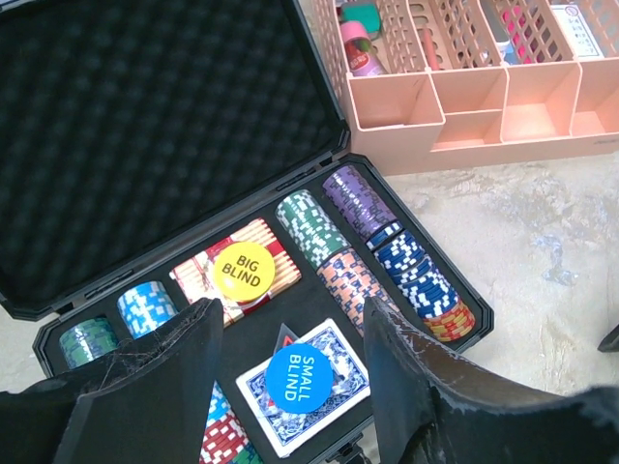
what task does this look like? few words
packing or unpacking a poker set
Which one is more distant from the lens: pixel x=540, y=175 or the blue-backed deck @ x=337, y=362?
Looks like pixel x=540, y=175.
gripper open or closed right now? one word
open
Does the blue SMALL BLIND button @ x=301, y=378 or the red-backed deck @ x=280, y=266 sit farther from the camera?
The red-backed deck is further.
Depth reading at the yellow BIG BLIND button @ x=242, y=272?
The camera is 13.2 in from the yellow BIG BLIND button @ x=242, y=272.
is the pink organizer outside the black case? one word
yes
